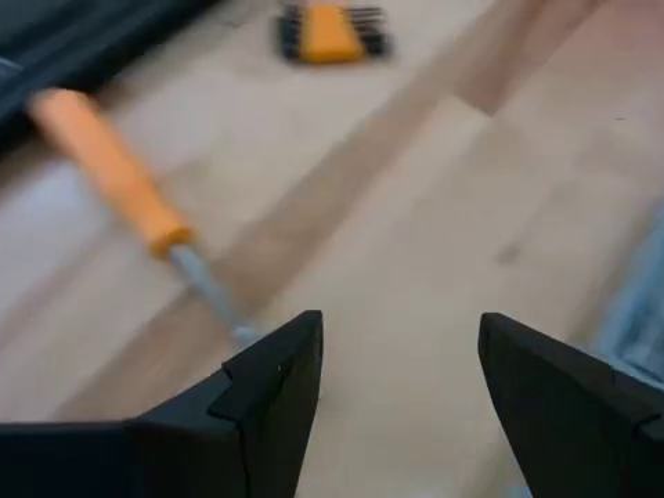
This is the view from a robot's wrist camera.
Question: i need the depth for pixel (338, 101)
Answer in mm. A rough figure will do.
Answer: 231

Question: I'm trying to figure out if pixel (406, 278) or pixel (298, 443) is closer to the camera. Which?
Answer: pixel (298, 443)

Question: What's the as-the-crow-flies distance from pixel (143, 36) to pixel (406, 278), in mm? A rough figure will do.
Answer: 176

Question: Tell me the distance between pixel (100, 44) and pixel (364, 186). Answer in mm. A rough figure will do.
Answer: 139

